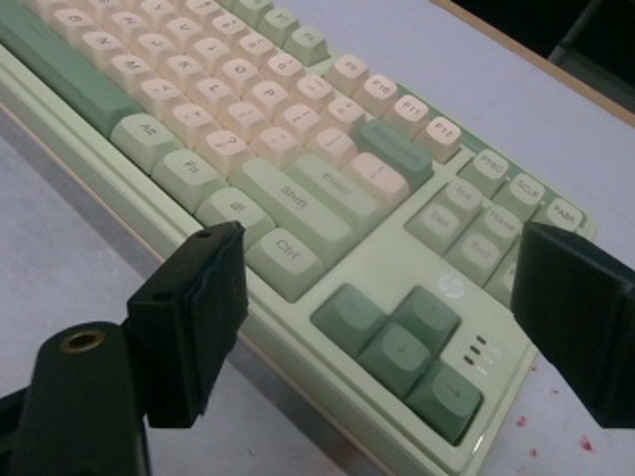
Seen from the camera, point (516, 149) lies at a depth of 28 cm.
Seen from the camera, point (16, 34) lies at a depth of 18 cm.
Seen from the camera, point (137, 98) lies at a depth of 18 cm.
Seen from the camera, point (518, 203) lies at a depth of 18 cm.
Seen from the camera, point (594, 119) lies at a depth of 34 cm.
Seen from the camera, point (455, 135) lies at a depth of 19 cm.
